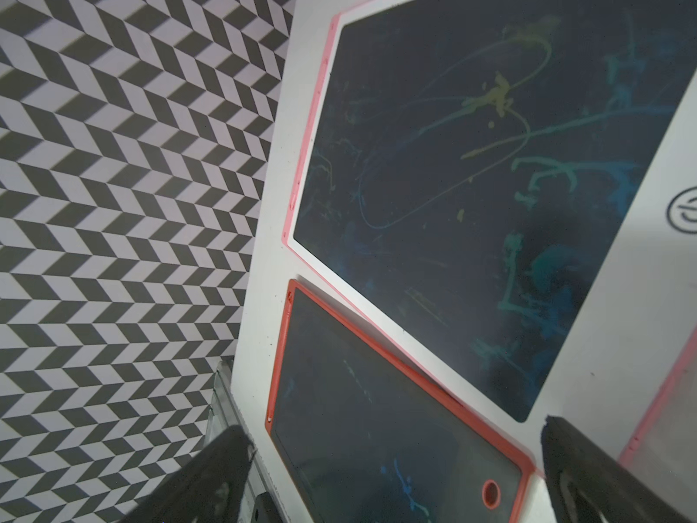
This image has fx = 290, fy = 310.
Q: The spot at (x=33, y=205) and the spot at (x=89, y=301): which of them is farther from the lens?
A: the spot at (x=89, y=301)
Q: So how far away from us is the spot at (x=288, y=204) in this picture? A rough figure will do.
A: 34 centimetres
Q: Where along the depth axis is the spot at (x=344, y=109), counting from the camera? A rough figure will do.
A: 26 centimetres
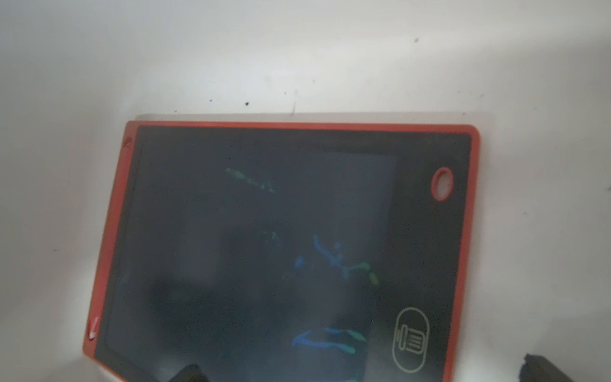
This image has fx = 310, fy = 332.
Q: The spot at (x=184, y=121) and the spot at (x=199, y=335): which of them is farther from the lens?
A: the spot at (x=184, y=121)
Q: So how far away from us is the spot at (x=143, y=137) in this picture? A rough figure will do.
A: 22 centimetres
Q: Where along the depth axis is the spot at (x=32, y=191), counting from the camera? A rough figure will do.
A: 21 centimetres
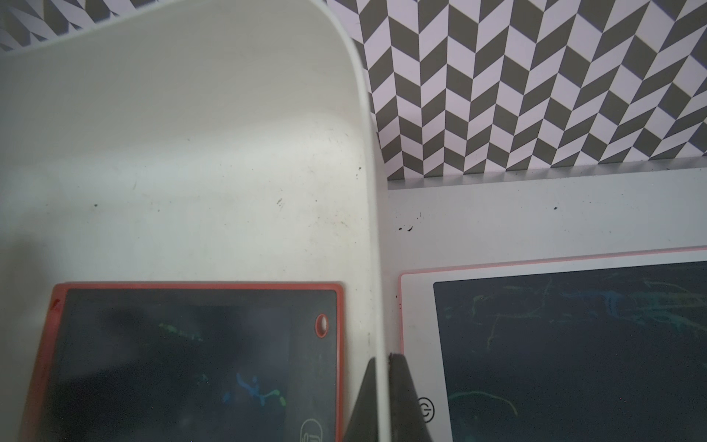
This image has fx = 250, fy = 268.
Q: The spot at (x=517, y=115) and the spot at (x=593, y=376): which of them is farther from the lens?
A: the spot at (x=517, y=115)
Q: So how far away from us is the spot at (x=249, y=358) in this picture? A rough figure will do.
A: 11 centimetres
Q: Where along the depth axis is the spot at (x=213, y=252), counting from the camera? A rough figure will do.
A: 13 centimetres
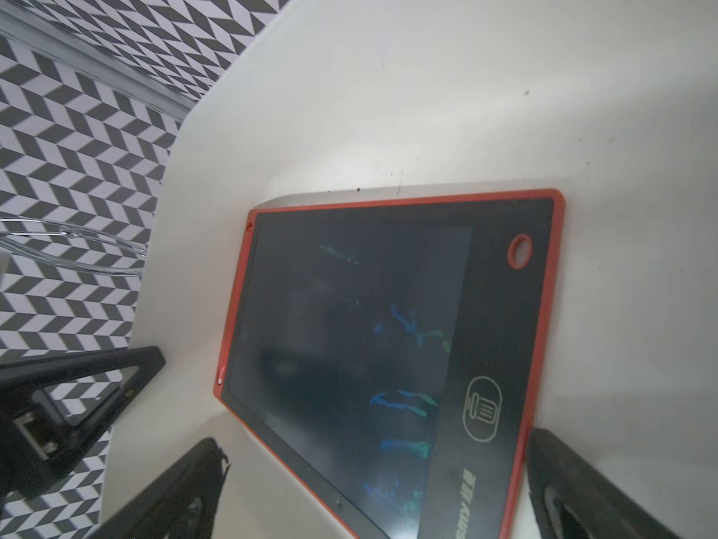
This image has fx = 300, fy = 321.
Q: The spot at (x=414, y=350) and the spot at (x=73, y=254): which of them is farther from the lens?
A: the spot at (x=73, y=254)
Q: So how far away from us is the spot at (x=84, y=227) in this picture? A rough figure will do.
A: 46 centimetres
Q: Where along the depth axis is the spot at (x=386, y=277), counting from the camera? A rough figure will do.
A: 15 centimetres
